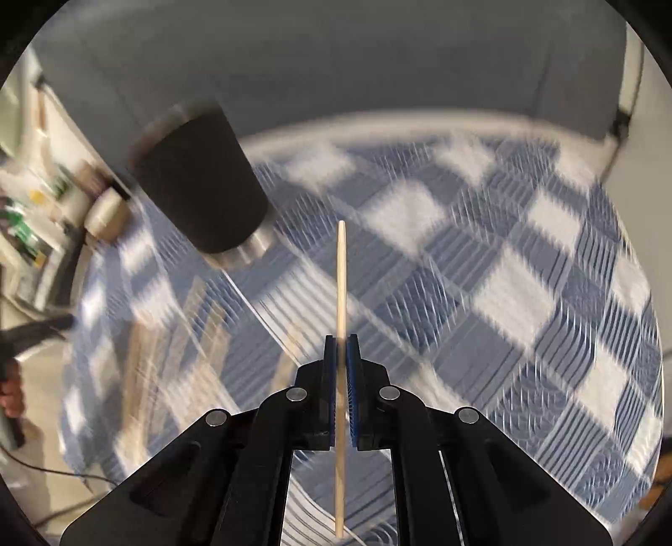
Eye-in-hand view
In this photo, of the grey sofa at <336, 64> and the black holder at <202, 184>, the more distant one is the grey sofa.
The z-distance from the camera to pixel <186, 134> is 15.0 cm.
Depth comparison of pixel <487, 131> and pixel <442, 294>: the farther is pixel <487, 131>.
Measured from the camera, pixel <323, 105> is 35.7 cm away.
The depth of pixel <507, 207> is 24.3 cm.
